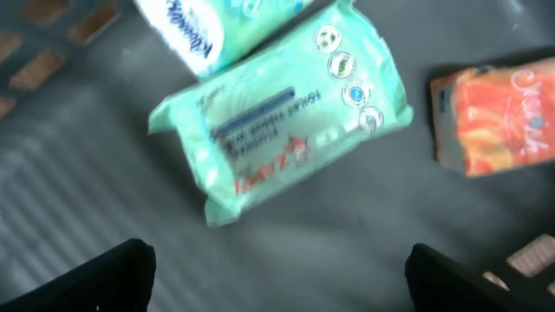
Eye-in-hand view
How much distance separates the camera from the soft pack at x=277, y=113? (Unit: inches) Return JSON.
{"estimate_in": 5.6}
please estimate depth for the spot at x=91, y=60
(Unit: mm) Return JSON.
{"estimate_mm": 152}
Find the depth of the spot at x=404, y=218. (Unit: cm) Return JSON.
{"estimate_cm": 17.0}
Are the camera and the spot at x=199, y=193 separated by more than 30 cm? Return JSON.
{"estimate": false}
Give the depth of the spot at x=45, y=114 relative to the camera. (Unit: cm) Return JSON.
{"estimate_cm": 15.8}
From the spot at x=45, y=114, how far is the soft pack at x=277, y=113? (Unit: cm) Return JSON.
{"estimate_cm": 13.3}
